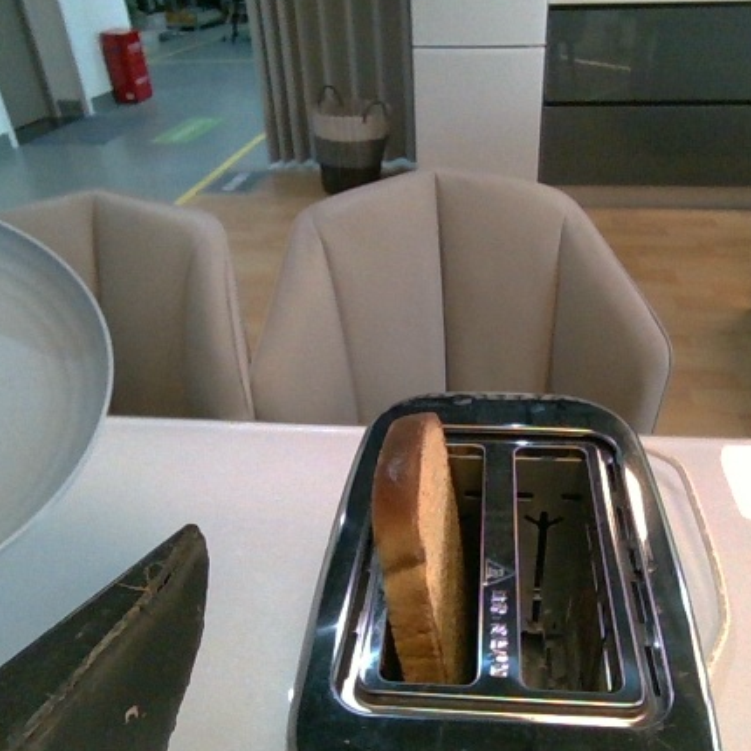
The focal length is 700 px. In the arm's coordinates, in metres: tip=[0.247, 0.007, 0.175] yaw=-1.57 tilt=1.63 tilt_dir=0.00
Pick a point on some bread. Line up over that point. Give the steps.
Bread: pixel (420, 551)
Going straight down, the gripper lands: below the image
Error right in the image ≈ -0.016 m
Error up in the image ≈ 0.134 m
Image right, in the arm's axes = (cos(yaw), sin(yaw)) = (cos(-1.57), sin(-1.57)) = (0.001, -1.000)
Image up, in the arm's axes = (-sin(yaw), cos(yaw)) = (1.000, 0.001)
Move = error right × image right + error up × image up = -0.016 × (0.001, -1.000) + 0.134 × (1.000, 0.001) = (0.134, 0.016) m
New position = tip + move = (0.247, 0.007) + (0.134, 0.016) = (0.381, 0.023) m
Distance to move = √(0.134² + 0.016²) = 0.135 m
Already lined up (within 0.02 m)? 0.135 ≥ 0.02, so no
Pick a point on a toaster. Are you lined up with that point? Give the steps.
Toaster: pixel (671, 673)
Going straight down, the gripper lands: below the image
Error right in the image ≈ 0.076 m
Error up in the image ≈ 0.103 m
Image right, in the arm's axes = (cos(yaw), sin(yaw)) = (cos(-1.57), sin(-1.57)) = (0.001, -1.000)
Image up, in the arm's axes = (-sin(yaw), cos(yaw)) = (1.000, 0.001)
Move = error right × image right + error up × image up = 0.076 × (0.001, -1.000) + 0.103 × (1.000, 0.001) = (0.103, -0.076) m
New position = tip + move = (0.247, 0.007) + (0.103, -0.076) = (0.350, -0.069) m
Distance to move = √(0.103² + (-0.076)²) = 0.128 m
Lined up (within 0.02 m)? 0.128 ≥ 0.02, so no
